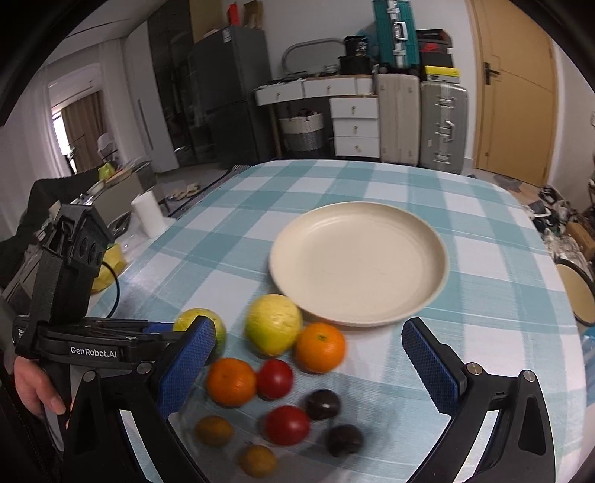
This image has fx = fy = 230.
**What is the depth value of the cream plate @ column 359, row 262? I need it in mm. A rough figure will do. Don't use digits.**
two hundred sixty millimetres

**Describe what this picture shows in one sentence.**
A gripper with two dark jaws is held over a table with a checked cloth, where a cream plate sits near several round fruits, with suitcases, drawers and a door in the background.

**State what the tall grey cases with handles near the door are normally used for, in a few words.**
Carrying belongings when travelling

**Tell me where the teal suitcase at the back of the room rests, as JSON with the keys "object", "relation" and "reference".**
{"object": "teal suitcase", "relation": "on", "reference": "light grey suitcase"}

